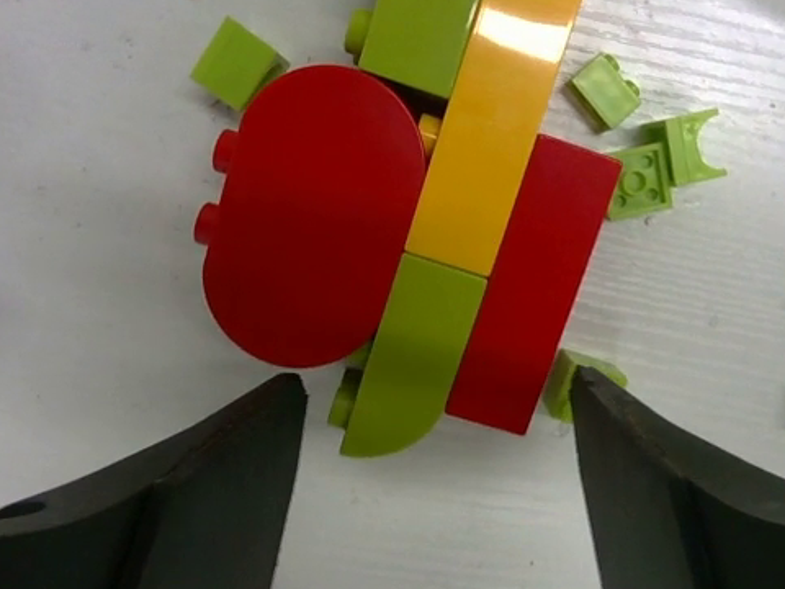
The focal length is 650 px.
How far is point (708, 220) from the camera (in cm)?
16.9
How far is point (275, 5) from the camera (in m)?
0.152
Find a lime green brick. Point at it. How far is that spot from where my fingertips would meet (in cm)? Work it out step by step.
Where the fingertips would meet: pixel (436, 384), depth ≈ 14.9 cm
Lime green brick: pixel (239, 62), depth ≈ 14.0 cm
Forward = object depth - fingertip depth = 14.0 - 14.9 = -0.9 cm
Right of the fingertips ≈ -4.3 cm
Down from the fingertips ≈ -7.1 cm
Total distance = √(forward² + right² + down²) = √((-0.9)² + (-4.3)² + (-7.1)²) = 8.3 cm
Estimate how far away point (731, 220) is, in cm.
16.9
